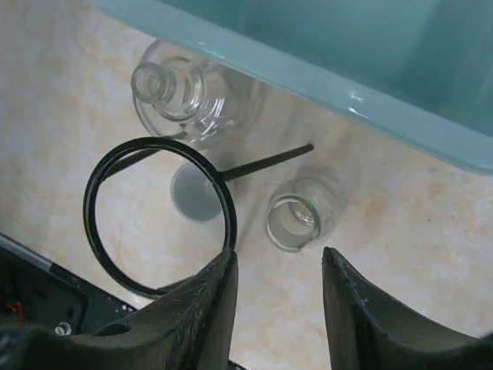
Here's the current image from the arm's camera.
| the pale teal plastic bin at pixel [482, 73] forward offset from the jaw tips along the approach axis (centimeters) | 13 |
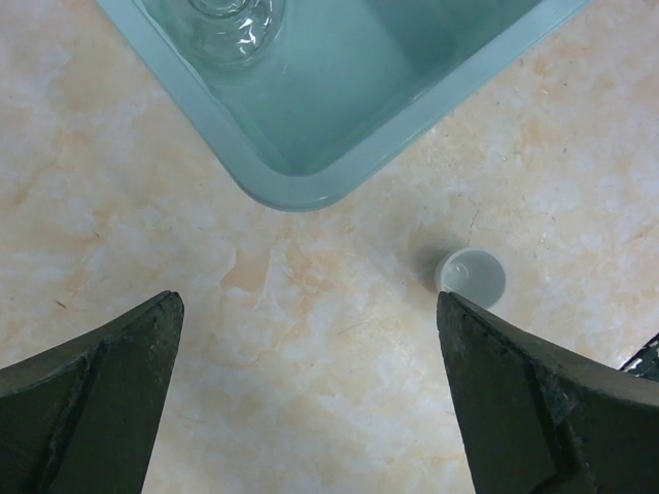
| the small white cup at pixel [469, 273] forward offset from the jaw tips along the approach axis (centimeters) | 10 |
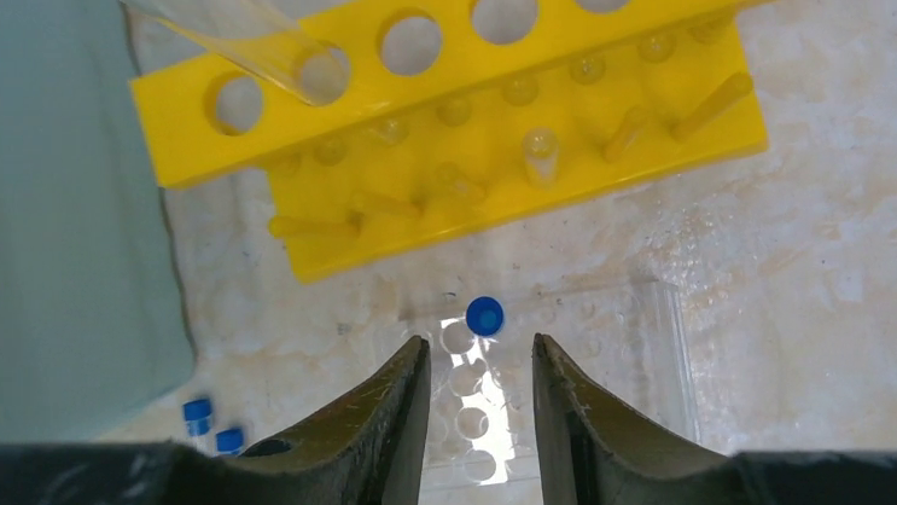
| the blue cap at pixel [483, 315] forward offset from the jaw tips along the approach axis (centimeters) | 2 |
